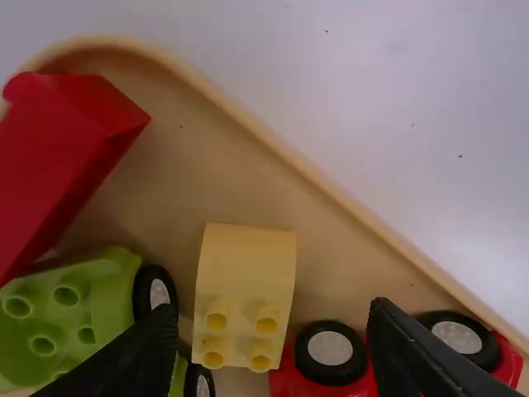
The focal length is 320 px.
depth from camera for the yellow block
I need it in cm. Answer: 10.5 cm.
i wonder if the yellow block is wider than 5 cm
Reply YES or NO. Answer: NO.
